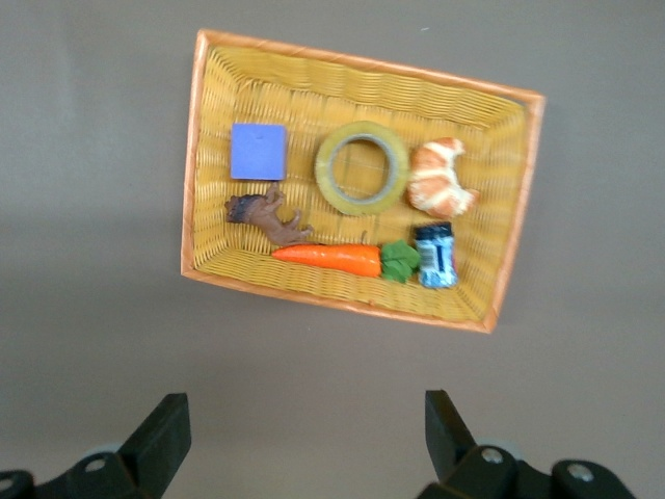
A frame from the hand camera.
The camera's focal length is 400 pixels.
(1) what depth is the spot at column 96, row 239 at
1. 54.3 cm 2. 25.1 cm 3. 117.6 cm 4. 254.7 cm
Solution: 1.
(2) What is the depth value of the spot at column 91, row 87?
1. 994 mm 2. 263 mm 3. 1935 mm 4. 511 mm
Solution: 4.
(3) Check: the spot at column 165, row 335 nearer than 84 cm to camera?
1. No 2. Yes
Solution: 2.
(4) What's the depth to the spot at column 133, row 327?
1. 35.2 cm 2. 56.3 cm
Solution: 2.
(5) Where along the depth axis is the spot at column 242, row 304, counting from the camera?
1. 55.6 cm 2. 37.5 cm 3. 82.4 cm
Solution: 1.
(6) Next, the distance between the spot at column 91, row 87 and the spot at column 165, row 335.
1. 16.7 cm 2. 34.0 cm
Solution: 2.
